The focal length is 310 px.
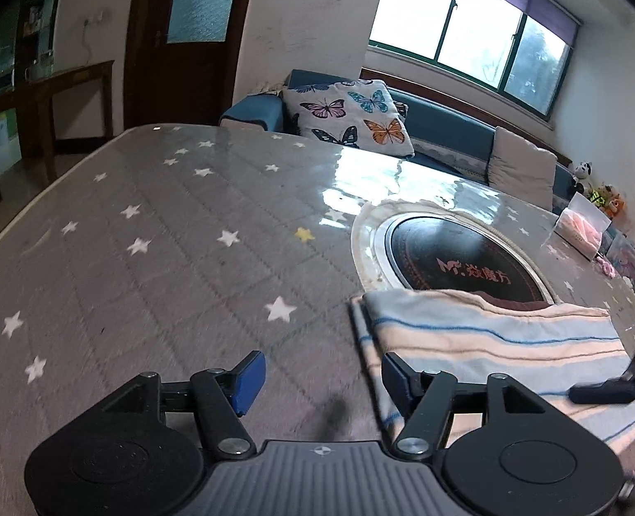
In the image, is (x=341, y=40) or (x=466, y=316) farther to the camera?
(x=341, y=40)

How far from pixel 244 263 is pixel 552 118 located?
341.8 centimetres

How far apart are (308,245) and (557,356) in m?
0.291

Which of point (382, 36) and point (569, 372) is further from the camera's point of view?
point (382, 36)

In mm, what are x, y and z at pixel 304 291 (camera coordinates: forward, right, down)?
(247, -10, 27)

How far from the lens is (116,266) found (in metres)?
0.224

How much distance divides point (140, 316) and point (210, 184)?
0.691 ft

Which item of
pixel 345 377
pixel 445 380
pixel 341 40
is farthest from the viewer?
pixel 341 40

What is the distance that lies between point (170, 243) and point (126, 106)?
2256mm

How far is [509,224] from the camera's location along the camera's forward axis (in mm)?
472

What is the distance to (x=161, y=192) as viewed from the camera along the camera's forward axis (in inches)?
12.75

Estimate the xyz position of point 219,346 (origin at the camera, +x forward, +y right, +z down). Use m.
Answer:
(0.190, -0.066, 0.058)

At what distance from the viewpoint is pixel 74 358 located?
15.0cm

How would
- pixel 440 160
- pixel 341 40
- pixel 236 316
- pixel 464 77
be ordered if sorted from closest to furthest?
pixel 236 316, pixel 341 40, pixel 440 160, pixel 464 77

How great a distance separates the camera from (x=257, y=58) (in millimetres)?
1610

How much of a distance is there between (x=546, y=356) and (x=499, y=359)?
7.5 centimetres

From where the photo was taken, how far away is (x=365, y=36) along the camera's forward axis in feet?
5.034

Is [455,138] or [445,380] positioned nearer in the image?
[445,380]

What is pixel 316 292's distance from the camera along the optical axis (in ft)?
0.814

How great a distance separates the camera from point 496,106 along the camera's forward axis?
214.9 cm

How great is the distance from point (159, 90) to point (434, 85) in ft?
7.090

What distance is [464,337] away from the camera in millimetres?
233

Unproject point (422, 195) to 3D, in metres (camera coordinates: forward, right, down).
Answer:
(0.463, 0.168, -0.103)
